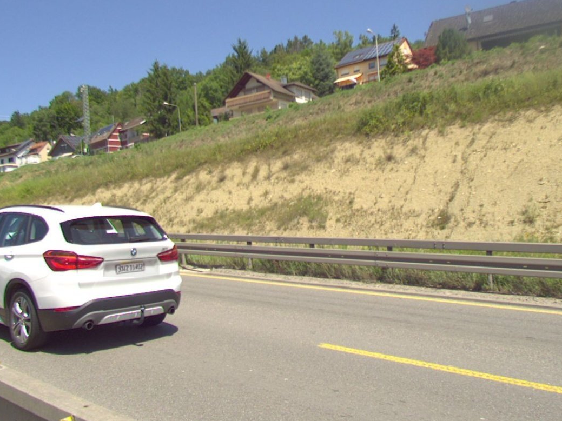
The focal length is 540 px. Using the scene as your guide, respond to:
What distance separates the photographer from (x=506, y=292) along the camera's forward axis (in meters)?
9.23

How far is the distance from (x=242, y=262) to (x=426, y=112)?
1713 cm

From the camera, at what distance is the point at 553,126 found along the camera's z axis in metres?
16.9

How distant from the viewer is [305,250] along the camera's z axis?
1183cm

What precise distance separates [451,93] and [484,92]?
1302 mm

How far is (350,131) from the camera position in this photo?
22774mm

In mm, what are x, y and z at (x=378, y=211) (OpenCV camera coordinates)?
(3049, 35, 16885)

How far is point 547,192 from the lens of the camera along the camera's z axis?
1436 cm

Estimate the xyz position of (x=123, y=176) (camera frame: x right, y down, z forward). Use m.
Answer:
(-9.06, -1.92, 31.06)

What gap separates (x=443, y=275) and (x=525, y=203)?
18.2 feet

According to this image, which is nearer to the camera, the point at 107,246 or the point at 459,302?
the point at 107,246

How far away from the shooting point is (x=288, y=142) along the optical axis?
984 inches

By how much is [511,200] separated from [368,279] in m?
6.13

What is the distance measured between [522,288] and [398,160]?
10.5 m

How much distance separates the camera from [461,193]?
1591 cm

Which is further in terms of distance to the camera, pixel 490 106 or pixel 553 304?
pixel 490 106

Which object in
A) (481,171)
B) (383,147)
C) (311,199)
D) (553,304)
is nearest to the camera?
(553,304)

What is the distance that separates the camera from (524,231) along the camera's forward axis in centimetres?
1315

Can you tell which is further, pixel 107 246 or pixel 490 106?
pixel 490 106

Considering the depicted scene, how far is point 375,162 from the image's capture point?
19693mm

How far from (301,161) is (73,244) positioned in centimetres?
1761

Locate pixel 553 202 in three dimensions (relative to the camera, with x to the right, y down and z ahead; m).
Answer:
(7.01, -0.19, 13.87)

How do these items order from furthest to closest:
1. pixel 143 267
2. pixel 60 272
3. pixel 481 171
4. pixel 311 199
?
pixel 311 199, pixel 481 171, pixel 60 272, pixel 143 267
